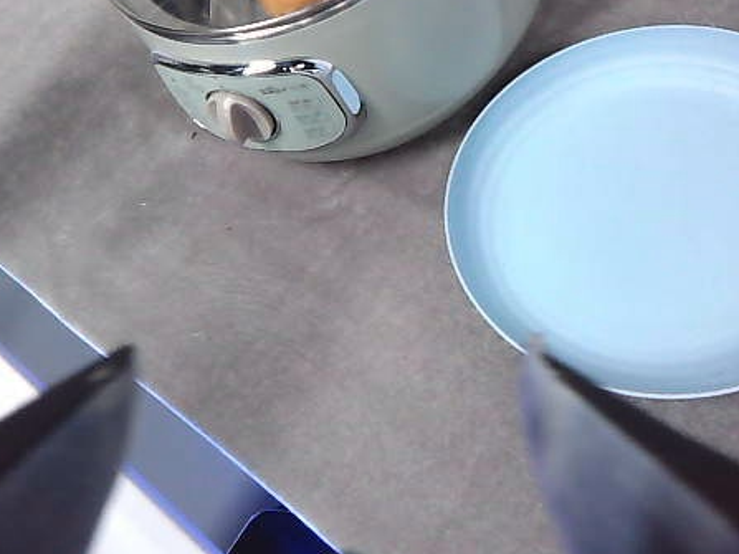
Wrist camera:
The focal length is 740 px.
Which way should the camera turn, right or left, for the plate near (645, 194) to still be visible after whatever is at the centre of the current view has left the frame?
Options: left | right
right
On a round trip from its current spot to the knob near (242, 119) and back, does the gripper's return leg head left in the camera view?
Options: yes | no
no
